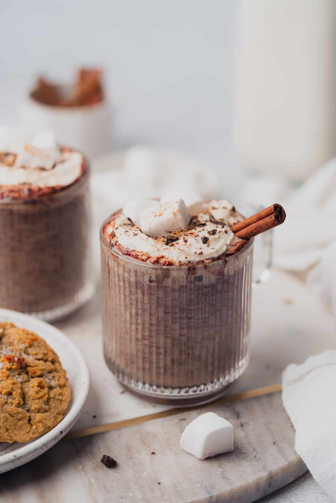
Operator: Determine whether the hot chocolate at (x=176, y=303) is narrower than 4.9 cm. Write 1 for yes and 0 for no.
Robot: 0
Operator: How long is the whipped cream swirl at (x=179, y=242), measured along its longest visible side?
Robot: 6.1 cm
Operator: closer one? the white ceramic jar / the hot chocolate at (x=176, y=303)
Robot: the hot chocolate
